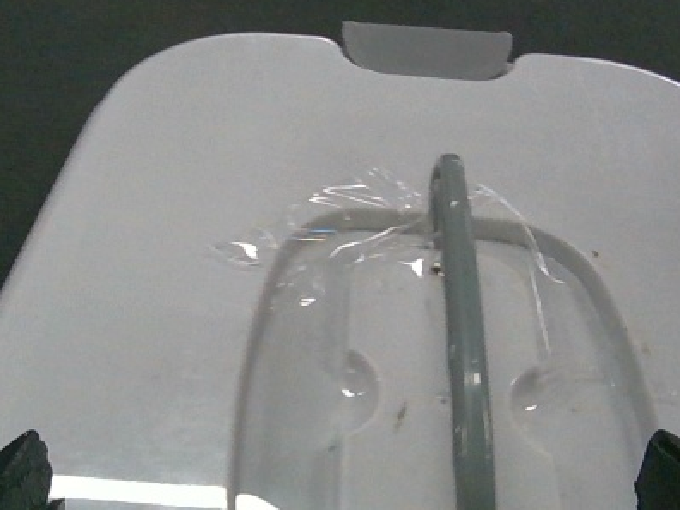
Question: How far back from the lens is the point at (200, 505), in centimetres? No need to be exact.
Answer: 14 centimetres

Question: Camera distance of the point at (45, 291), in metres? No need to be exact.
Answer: 0.17 metres

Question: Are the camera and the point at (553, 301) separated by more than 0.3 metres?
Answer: no

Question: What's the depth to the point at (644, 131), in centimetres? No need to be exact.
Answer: 23 centimetres

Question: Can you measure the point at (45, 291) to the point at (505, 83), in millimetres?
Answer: 162 millimetres

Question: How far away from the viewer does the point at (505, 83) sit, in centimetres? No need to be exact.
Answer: 24 centimetres

